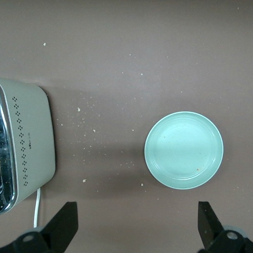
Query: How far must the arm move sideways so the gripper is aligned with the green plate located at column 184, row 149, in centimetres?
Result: 9.4 cm right.
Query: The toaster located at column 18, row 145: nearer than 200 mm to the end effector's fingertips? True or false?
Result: False.
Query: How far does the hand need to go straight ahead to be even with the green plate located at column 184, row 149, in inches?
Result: Estimated 14.3 in.
